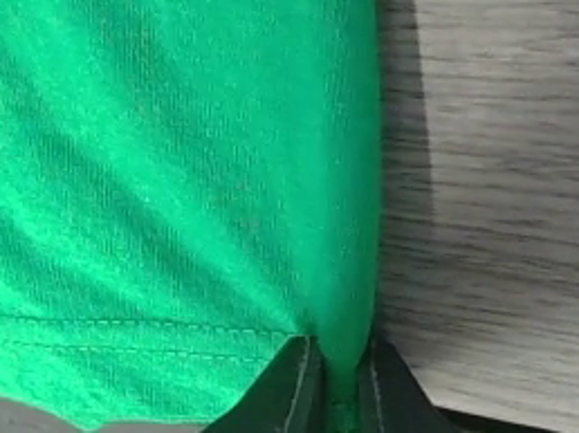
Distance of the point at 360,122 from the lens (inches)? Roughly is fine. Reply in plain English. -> The point at 360,122 has a depth from the camera of 5 in.
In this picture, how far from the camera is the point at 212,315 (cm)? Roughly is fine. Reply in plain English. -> The point at 212,315 lies at roughly 15 cm from the camera.
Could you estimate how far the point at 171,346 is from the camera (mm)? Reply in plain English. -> The distance between the lens and the point at 171,346 is 159 mm.
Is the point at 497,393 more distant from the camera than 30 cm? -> No.
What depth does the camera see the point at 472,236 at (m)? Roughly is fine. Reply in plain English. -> The camera is separated from the point at 472,236 by 0.13 m.
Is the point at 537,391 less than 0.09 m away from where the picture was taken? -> No.
